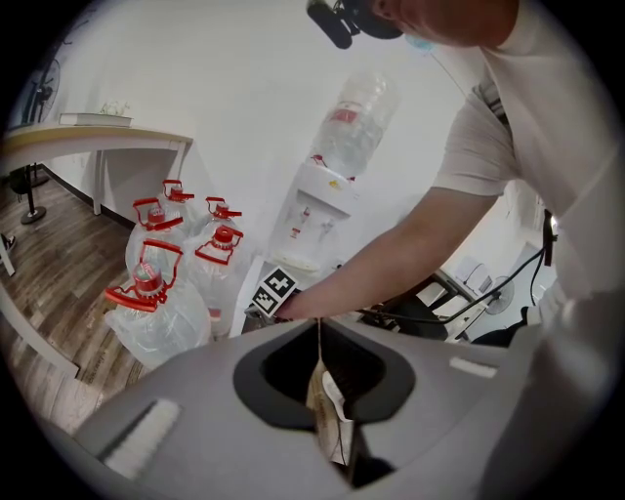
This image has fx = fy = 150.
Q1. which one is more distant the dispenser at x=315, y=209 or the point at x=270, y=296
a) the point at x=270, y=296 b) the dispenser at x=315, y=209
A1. b

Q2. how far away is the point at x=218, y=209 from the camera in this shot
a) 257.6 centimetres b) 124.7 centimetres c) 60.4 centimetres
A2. c

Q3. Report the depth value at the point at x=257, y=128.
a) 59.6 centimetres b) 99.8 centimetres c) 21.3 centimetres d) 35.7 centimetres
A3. a

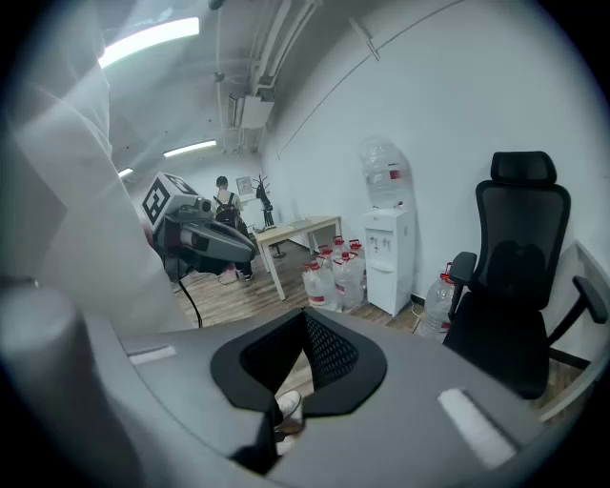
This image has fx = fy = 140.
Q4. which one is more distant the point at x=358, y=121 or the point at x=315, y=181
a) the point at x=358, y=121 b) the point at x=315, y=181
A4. b

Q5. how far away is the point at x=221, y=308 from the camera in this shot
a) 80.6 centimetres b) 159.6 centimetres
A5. b

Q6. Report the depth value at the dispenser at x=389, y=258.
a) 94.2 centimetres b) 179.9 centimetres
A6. a

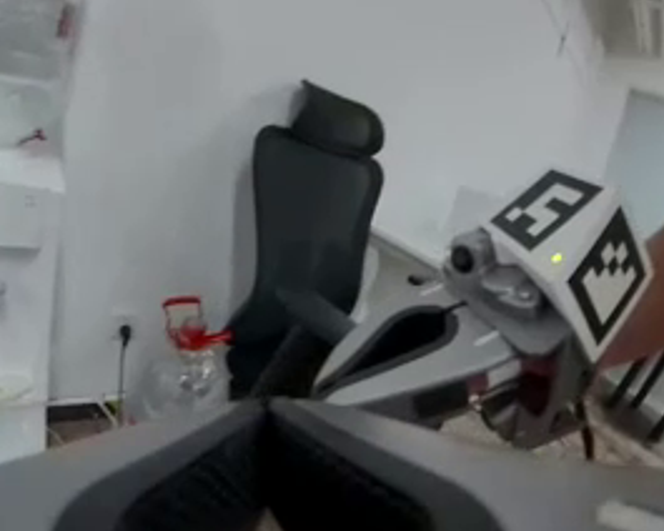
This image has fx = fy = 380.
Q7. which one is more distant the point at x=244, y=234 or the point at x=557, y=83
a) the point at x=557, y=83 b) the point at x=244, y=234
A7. a

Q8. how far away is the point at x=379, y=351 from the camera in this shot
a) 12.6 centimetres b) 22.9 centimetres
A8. b

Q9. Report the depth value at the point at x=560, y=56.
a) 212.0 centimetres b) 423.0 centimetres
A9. a

